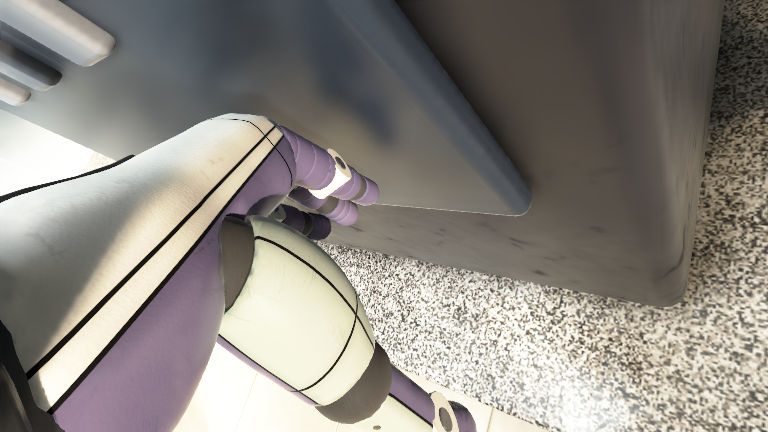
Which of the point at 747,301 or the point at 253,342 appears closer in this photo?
the point at 253,342

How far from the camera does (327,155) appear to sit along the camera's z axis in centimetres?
15.8

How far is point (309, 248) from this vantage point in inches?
3.49

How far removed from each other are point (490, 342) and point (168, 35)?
45.9 centimetres

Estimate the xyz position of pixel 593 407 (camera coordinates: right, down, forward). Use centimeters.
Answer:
(21.3, 19.5, 40.6)

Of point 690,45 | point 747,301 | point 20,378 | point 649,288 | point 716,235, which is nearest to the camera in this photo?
point 20,378

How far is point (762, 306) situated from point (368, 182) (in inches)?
15.77

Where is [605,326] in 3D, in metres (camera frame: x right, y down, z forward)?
(0.237, 0.118, 0.427)

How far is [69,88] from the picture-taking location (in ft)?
0.854

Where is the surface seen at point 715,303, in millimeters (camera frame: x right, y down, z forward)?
(317, 84, 382)

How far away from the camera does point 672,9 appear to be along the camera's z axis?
152mm

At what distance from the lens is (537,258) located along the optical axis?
14.25 inches

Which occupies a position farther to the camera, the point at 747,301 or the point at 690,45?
the point at 747,301

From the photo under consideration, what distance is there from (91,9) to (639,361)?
49.6 cm

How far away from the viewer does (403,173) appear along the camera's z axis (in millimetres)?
215

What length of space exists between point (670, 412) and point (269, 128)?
1.455 feet

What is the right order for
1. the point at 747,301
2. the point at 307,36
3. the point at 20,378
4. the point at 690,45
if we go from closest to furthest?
the point at 20,378 → the point at 307,36 → the point at 690,45 → the point at 747,301

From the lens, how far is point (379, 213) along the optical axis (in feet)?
1.275

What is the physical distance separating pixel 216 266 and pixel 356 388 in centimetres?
4.7

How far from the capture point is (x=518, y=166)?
0.205 meters

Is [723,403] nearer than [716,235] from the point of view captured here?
Yes

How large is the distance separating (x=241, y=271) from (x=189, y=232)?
0.014m

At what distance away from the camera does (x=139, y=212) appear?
0.064 m
